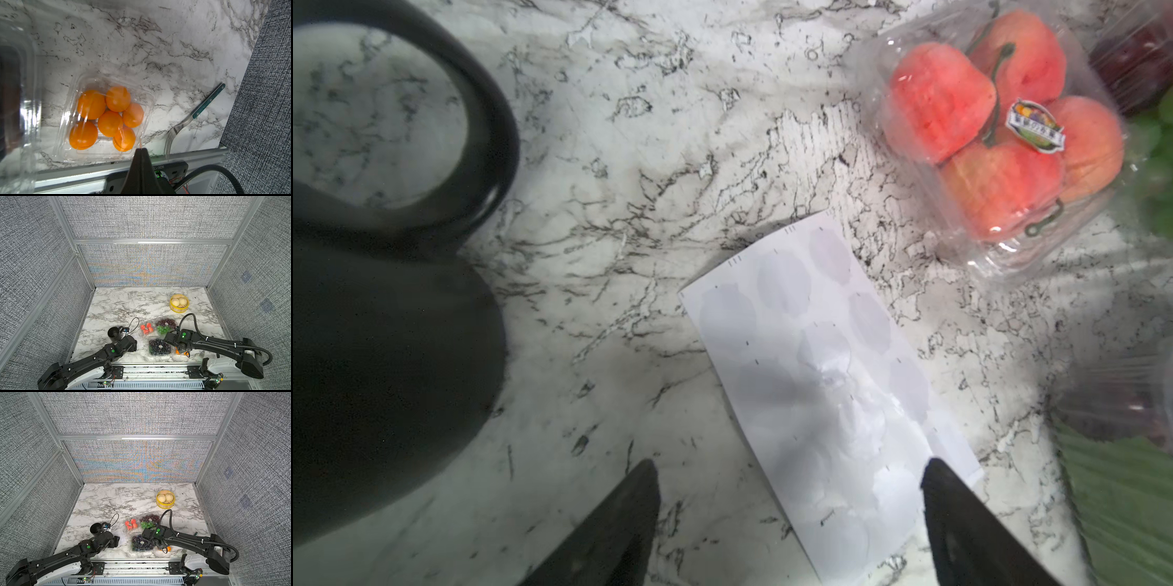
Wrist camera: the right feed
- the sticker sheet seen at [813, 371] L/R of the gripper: right
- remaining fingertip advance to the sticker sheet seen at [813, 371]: 4.1cm
